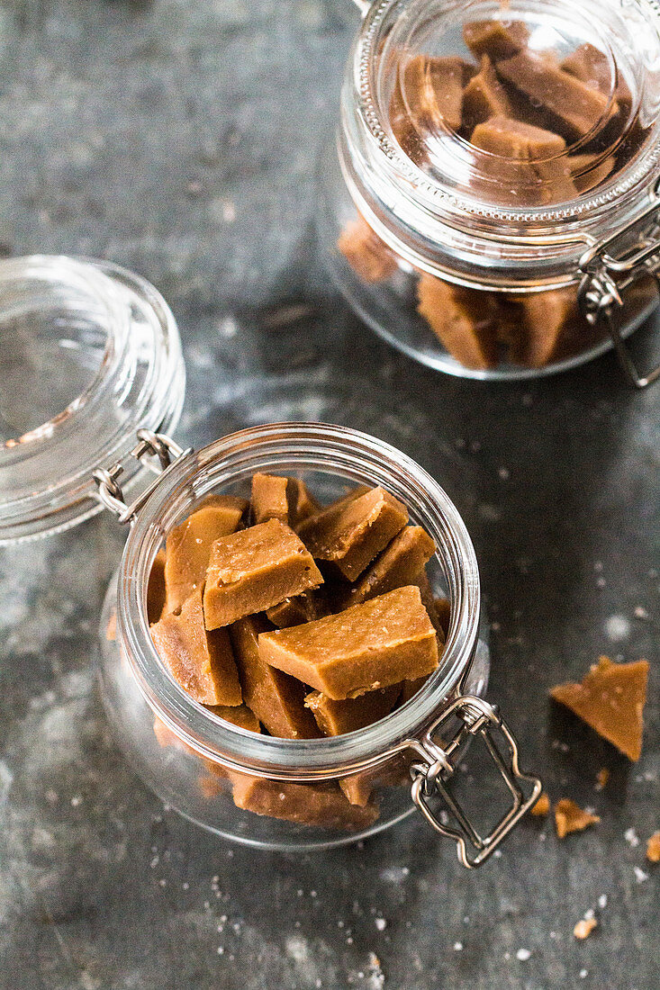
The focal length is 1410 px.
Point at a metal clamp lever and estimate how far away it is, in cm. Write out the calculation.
Position in the image: (444, 768)
Edges: (464, 696), (475, 867)
Span in the image = √((475 - 464)² + (867 - 696)²) = 171 px
Real span ≈ 4.5 cm
Distance from the camera = focal length · real span / span in the image = 1410 · 4.5 / 171 = 37.1 cm
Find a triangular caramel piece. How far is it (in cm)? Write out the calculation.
Position in the image: (610, 702)
Edges: (588, 672), (640, 754)
Span in the image = √((640 - 588)² + (754 - 672)²) = 97 px
Real span ≈ 3.1 cm
Distance from the camera = focal length · real span / span in the image = 1410 · 3.1 / 97 = 45.1 cm
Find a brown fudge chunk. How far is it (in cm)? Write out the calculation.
Position in the image: (357, 645)
Edges: (266, 661), (435, 634)
Span in the image = √((435 - 266)² + (661 - 634)²) = 171 px
Real span ≈ 4.3 cm
Distance from the camera = focal length · real span / span in the image = 1410 · 4.3 / 171 = 35.5 cm
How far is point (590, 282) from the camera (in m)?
0.41
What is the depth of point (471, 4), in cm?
42.6
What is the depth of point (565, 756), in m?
0.45
